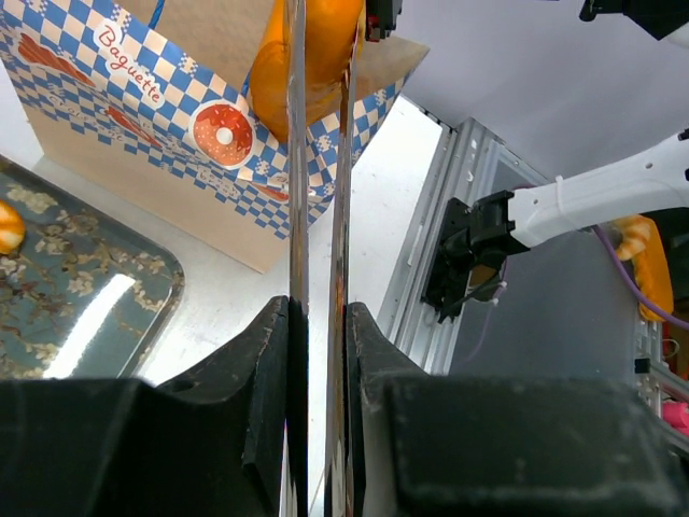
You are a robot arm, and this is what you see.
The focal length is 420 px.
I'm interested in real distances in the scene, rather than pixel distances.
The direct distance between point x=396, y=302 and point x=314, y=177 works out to 323 mm.
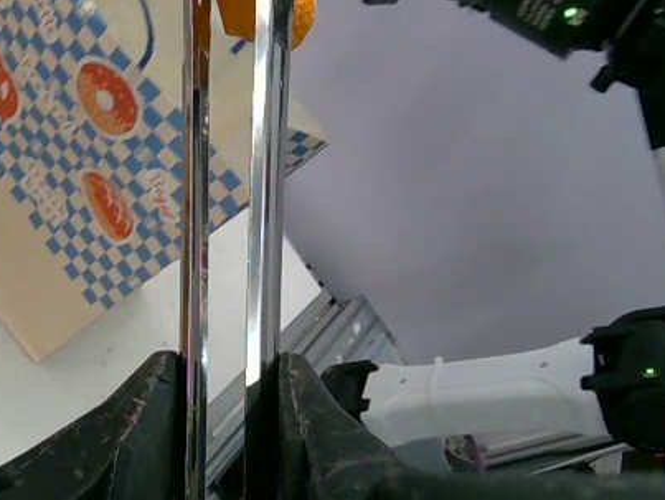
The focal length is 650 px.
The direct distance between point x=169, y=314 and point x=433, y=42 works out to 416 mm.
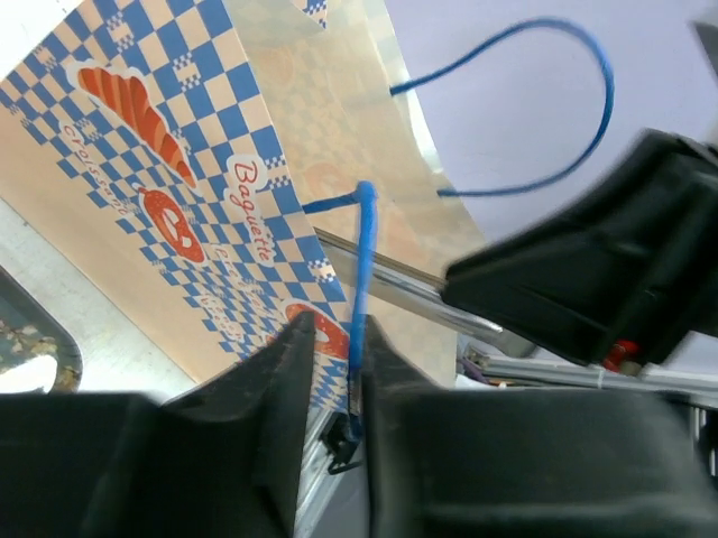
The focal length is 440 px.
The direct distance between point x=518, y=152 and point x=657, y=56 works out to 182 mm.
